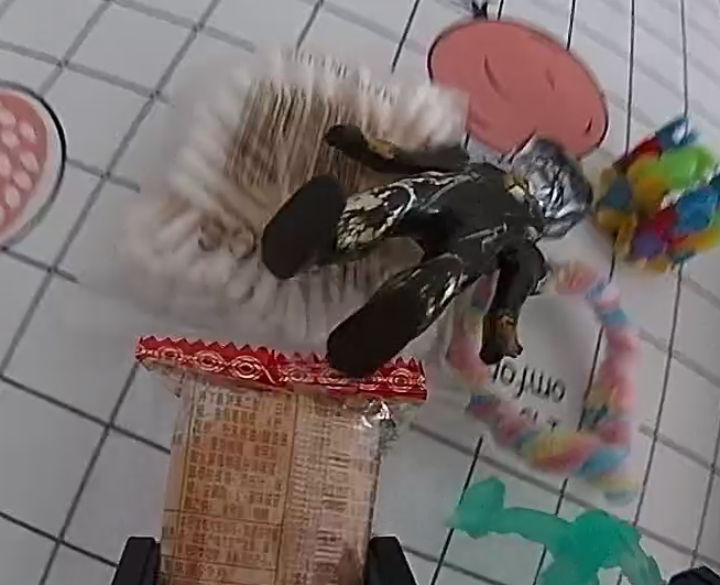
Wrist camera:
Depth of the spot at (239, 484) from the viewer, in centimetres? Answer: 10.5 centimetres
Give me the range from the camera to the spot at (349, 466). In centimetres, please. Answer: 11.2 centimetres
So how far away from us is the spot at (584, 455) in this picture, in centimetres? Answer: 14.6 centimetres
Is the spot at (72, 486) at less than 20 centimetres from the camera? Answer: Yes
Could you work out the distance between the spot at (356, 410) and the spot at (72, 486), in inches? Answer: 2.8 inches
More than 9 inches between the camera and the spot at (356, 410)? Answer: No
